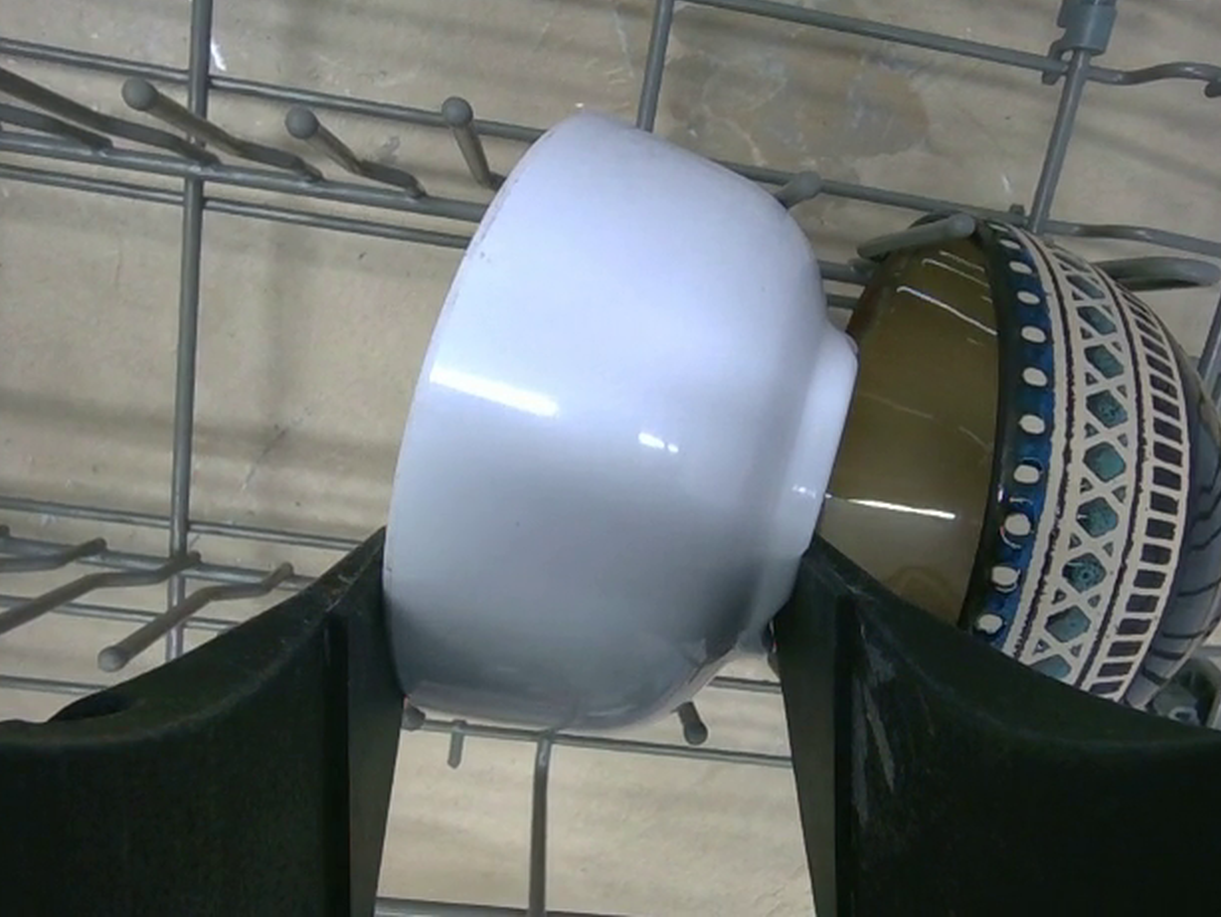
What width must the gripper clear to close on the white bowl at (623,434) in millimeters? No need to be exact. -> 60 mm
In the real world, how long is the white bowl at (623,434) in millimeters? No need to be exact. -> 90 mm
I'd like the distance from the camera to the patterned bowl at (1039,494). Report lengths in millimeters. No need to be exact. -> 128 mm
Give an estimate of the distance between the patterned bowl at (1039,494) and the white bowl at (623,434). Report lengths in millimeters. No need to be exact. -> 64 mm
